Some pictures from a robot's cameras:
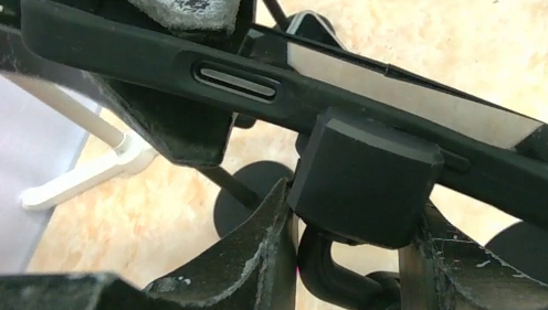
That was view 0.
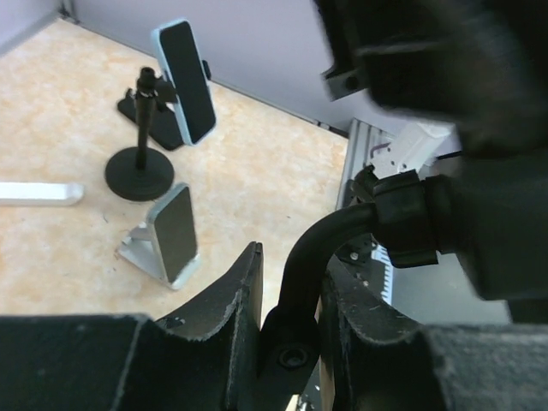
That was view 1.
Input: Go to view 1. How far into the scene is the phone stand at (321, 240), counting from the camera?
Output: 12.6 cm
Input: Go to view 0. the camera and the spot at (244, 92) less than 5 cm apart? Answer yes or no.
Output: no
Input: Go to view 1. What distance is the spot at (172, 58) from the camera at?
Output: 44.6 cm
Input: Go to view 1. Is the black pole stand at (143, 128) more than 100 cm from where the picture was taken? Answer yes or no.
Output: no
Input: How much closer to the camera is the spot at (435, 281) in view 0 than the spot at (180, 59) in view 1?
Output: 37.3 cm
